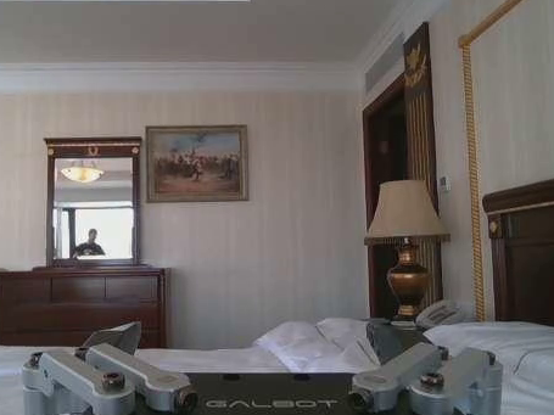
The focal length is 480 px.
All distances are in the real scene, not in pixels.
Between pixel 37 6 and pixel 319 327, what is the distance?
254.6cm

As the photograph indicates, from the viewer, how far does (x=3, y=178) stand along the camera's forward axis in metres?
3.53

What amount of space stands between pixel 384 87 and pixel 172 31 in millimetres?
1541

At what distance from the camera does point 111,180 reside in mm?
3606

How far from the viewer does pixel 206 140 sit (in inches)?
148.93

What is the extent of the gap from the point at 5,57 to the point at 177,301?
2.27m

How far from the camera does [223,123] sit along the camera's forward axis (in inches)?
150.62

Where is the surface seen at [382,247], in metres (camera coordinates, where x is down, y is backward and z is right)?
(0.308, -3.716, 0.799)

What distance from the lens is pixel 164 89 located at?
12.419 ft

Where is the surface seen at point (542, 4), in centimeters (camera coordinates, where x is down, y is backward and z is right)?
(-76.8, -191.6, 99.7)

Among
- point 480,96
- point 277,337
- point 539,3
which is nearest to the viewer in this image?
point 277,337

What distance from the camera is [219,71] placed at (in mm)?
3856

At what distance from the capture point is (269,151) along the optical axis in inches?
151.74

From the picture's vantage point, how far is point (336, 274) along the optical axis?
3.82 metres

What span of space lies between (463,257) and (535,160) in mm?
683

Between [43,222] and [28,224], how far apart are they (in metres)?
0.11

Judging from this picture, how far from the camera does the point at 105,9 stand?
2901 mm

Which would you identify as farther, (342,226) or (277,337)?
(342,226)

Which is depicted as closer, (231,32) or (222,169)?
(231,32)

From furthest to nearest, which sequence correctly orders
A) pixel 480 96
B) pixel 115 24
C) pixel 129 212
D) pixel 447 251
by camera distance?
pixel 129 212
pixel 115 24
pixel 447 251
pixel 480 96

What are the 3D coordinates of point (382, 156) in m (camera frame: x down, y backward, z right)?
(-0.395, -3.800, 0.812)

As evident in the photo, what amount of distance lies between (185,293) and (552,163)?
2610mm

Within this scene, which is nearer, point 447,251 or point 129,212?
point 447,251
